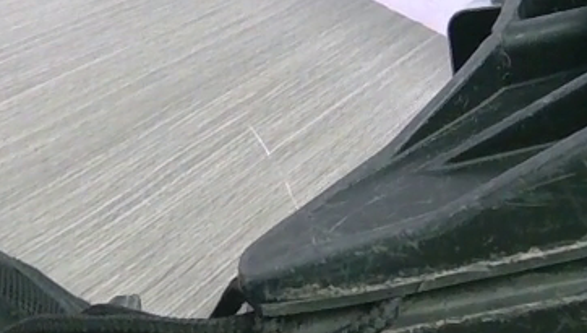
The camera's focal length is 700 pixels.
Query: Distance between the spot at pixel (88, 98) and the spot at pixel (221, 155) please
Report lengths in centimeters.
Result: About 8.7 cm
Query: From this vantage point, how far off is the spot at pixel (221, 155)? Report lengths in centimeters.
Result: About 39.3 cm
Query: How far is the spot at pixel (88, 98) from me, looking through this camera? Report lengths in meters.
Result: About 0.404 m
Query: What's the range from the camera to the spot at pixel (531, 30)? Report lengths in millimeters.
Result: About 147 mm
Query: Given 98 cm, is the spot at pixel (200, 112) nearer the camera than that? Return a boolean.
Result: True
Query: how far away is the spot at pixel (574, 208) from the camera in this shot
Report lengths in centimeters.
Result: About 9.5 cm
